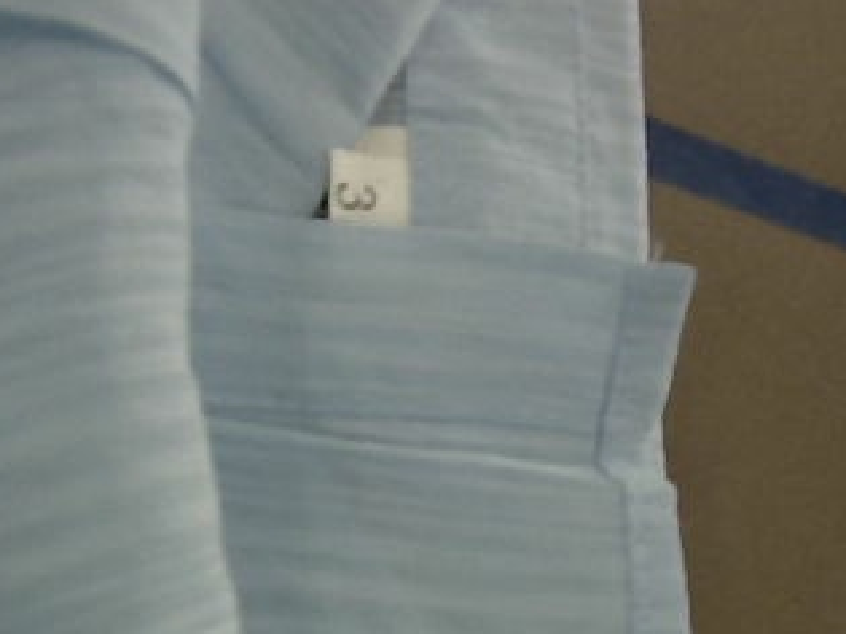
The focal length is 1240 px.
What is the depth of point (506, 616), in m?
0.172
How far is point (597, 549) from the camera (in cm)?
17.8
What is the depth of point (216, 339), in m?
0.164
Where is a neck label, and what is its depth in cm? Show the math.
Position in the image: (369, 178)
Endpoints: (366, 132), (366, 224)
Apparent span = 224 - 132 = 92 px
True span ≈ 1.3 cm
Depth = focal length × true span / apparent span = 1240 × 1.3 / 92 = 17.5 cm
